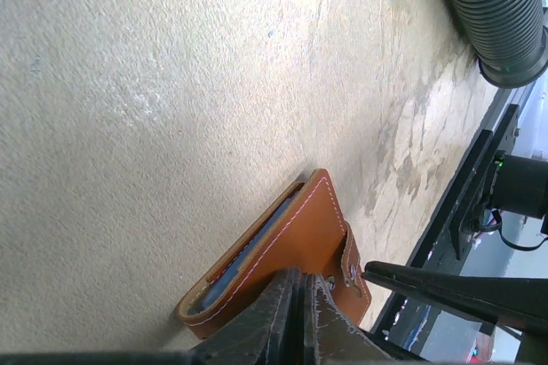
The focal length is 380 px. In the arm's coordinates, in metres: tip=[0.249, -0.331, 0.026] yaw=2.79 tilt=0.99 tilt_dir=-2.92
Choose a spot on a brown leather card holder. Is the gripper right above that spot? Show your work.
Brown leather card holder: pixel (297, 237)
Going straight down, the gripper lands at: (264, 263)
Gap right in the image ≈ 0.006 m
Gap up in the image ≈ 0.014 m
Image right, in the arm's axes = (cos(yaw), sin(yaw)) = (cos(2.79), sin(2.79)) = (-0.939, 0.344)
Image up, in the arm's axes = (-sin(yaw), cos(yaw)) = (-0.344, -0.939)
Move = gap right * image right + gap up * image up = 0.006 * (-0.939, 0.344) + 0.014 * (-0.344, -0.939) = (-0.010, -0.011) m
Target = tip + move = (0.249, -0.331) + (-0.010, -0.011) = (0.239, -0.342) m
Distance to move = sqrt((-0.010)^2 + (-0.011)^2) = 0.015 m
Lined up (within 0.02 m)? 0.015 < 0.02, so yes
